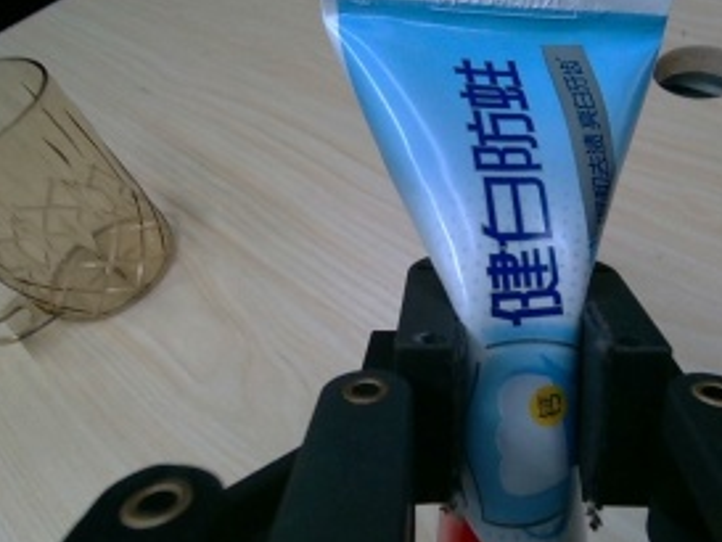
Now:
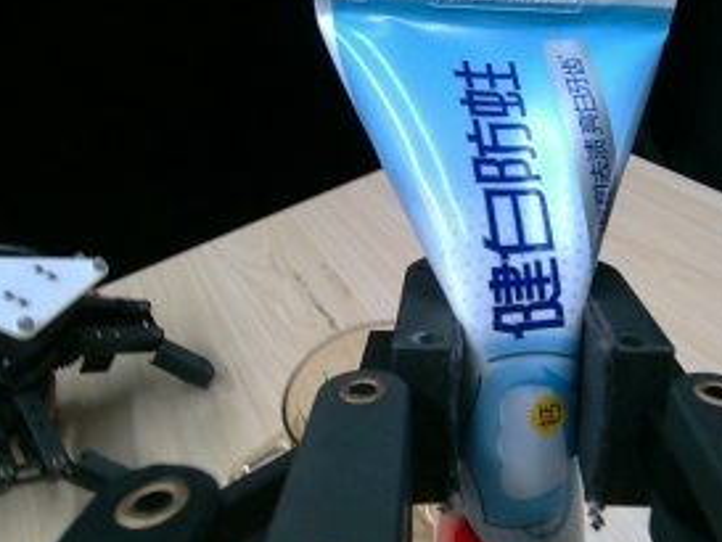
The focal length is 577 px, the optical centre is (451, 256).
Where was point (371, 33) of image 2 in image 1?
moved
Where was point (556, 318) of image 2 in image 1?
moved
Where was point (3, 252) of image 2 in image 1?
out of view
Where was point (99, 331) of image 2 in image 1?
out of view
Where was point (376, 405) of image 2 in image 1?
on the gripper
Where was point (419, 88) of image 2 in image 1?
moved
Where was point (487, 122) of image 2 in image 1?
moved
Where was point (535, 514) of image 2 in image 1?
moved
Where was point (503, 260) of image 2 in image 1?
moved
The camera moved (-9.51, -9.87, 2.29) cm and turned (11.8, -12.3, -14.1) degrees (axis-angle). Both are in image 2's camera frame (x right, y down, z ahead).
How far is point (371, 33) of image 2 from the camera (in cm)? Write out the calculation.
Same point in image 1: it moved, so can't triangulate
Estimated depth ≈ 9.0 cm
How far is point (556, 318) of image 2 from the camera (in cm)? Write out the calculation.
Same point in image 1: it moved, so can't triangulate
Estimated depth ≈ 8.4 cm
